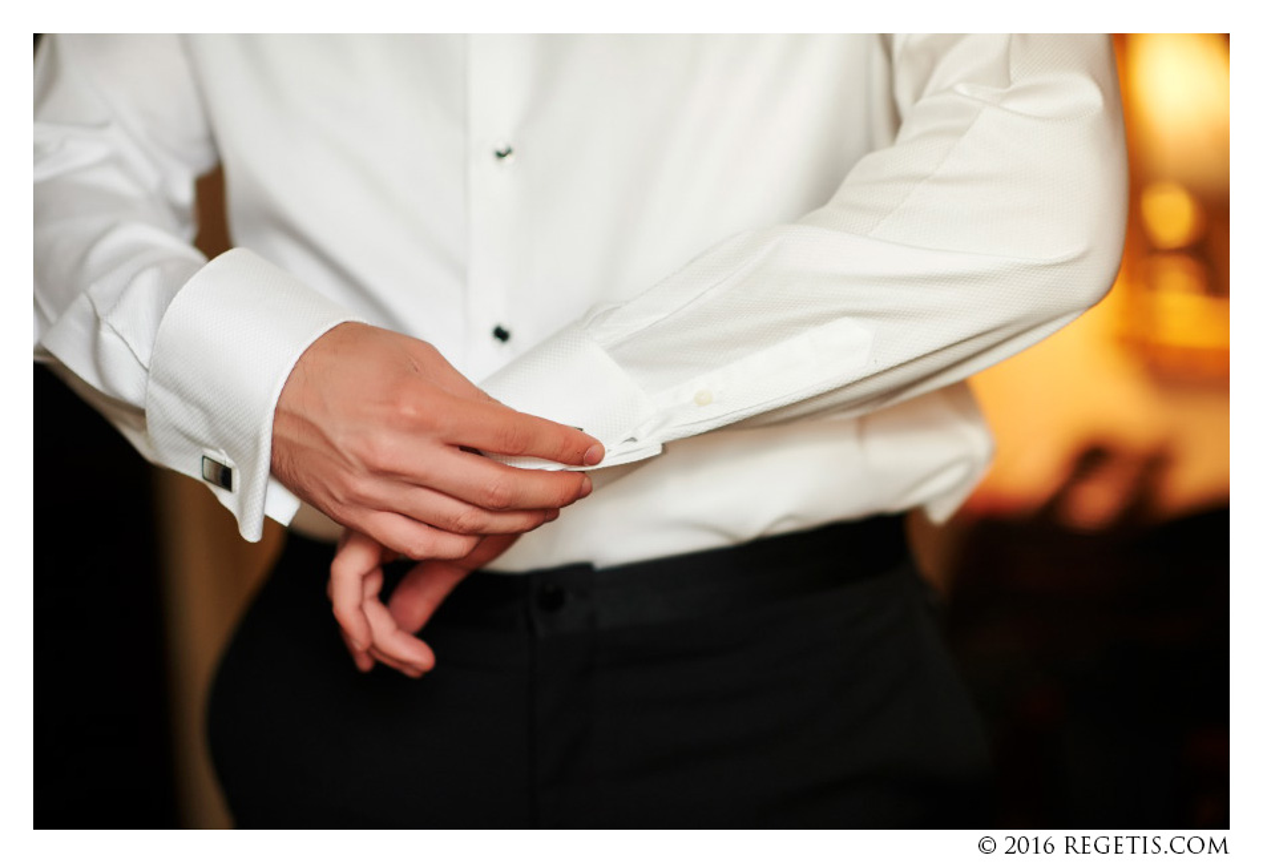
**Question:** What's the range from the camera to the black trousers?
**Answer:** 0.871 m

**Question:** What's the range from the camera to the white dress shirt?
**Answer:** 0.868 m

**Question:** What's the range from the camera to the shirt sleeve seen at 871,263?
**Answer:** 0.755 m

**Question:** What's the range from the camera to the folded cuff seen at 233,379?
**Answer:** 0.761 m

